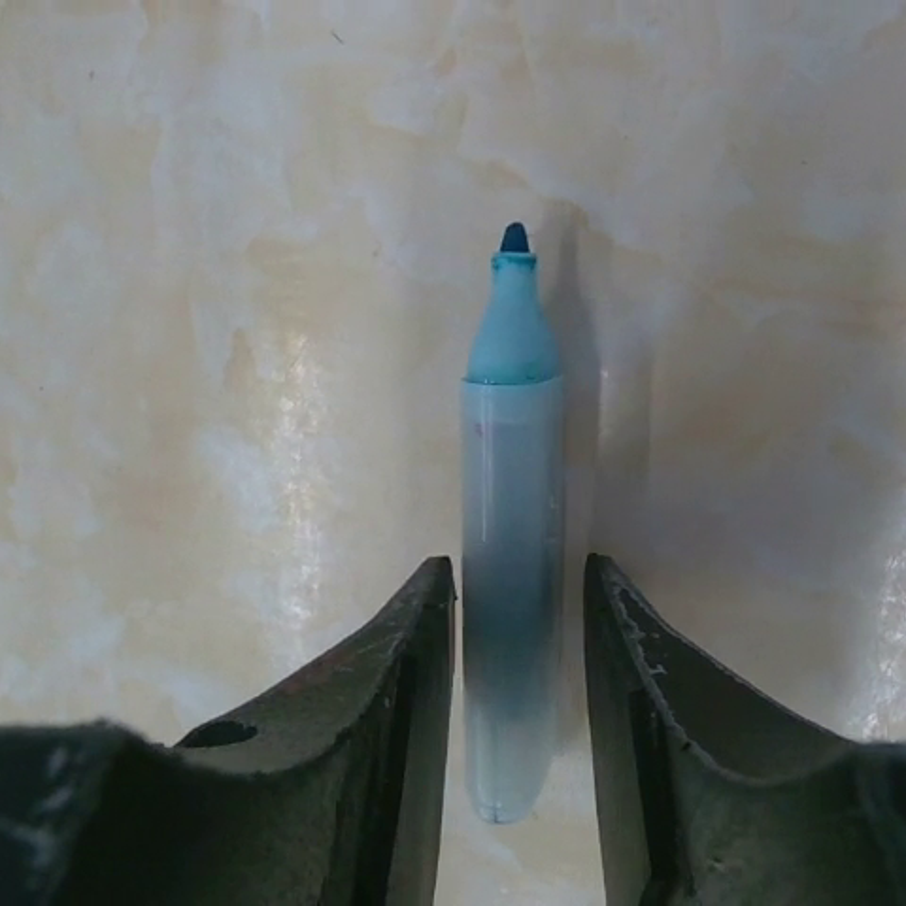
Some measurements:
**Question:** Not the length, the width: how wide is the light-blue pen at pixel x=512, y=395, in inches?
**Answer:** 0.7 in

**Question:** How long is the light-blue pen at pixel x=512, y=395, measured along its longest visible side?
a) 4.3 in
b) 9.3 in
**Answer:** a)

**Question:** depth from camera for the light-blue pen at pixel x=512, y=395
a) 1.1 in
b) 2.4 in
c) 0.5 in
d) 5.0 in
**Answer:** d)

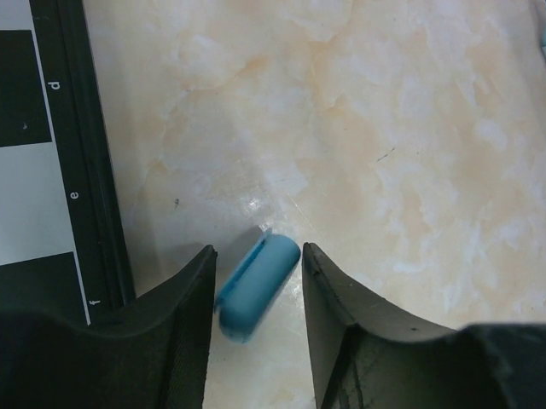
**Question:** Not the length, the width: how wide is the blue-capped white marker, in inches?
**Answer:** 0.7 in

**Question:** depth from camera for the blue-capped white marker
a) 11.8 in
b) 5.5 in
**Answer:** b)

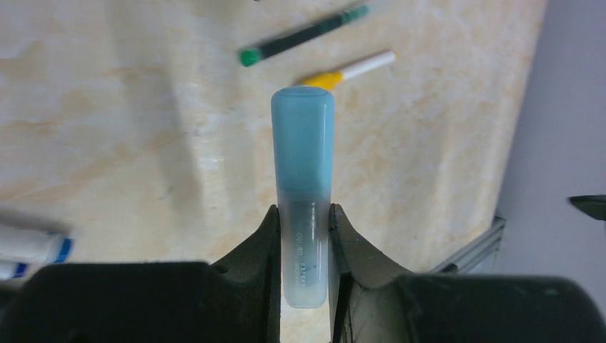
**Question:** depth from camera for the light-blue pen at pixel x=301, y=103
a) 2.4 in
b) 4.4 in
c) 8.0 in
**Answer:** b)

